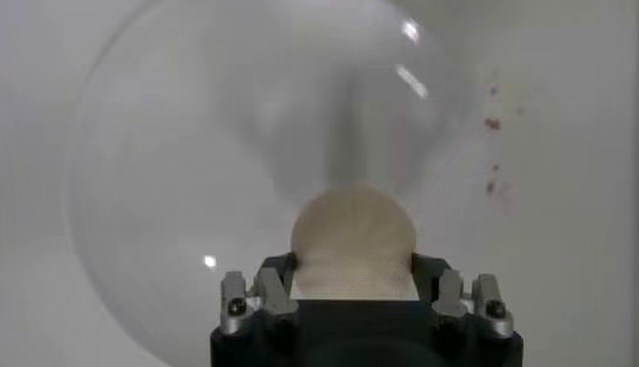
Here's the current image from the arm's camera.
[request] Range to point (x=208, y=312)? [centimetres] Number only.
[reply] 30.7
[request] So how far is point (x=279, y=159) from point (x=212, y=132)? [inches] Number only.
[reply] 2.1
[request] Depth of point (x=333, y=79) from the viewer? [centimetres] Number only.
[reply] 31.4
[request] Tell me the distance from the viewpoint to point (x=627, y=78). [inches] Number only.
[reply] 14.7
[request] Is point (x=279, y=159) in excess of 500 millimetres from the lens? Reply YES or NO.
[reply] NO
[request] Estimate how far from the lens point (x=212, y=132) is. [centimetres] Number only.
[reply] 30.0
